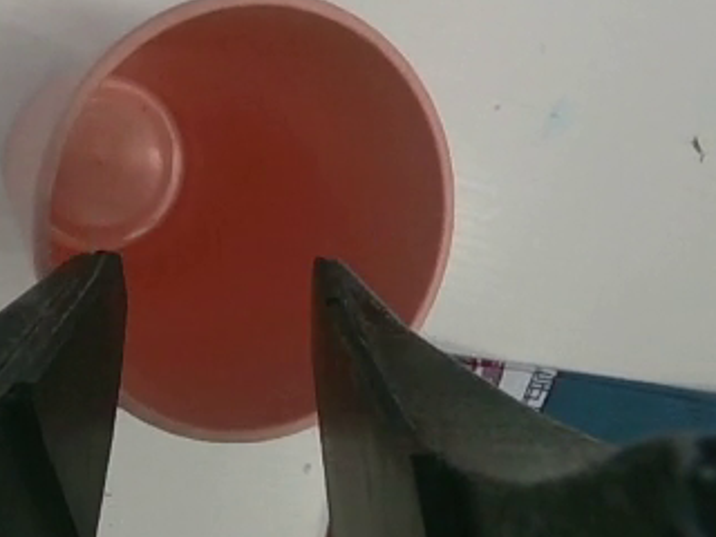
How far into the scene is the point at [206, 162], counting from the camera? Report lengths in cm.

about 27.1 centimeters

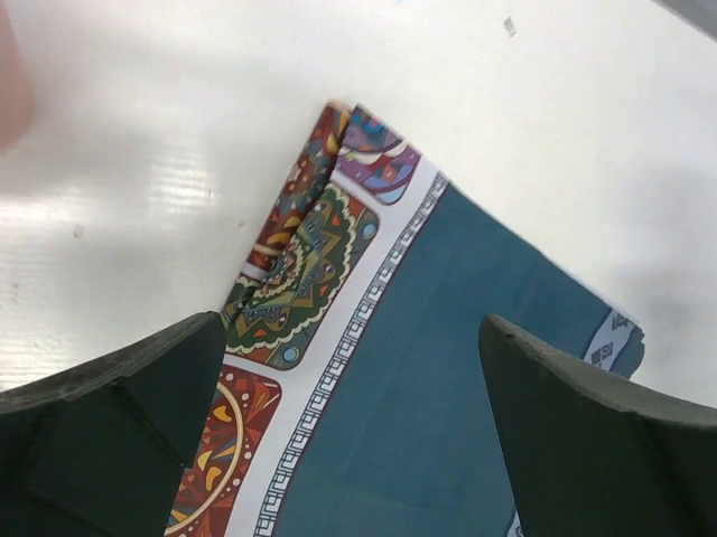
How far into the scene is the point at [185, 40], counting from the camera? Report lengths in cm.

about 19.8 centimeters

